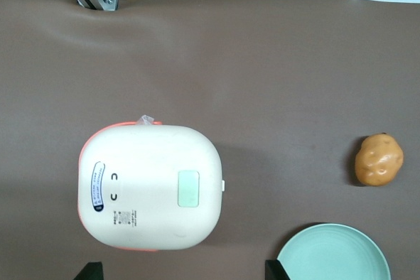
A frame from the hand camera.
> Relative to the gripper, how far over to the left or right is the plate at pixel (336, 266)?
246 mm to the right
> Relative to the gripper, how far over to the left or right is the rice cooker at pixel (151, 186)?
56 mm to the left
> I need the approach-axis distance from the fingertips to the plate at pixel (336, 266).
Approx. 316 mm
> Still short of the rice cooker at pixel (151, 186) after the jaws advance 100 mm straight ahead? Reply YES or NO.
YES
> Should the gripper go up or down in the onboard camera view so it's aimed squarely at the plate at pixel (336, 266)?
Down
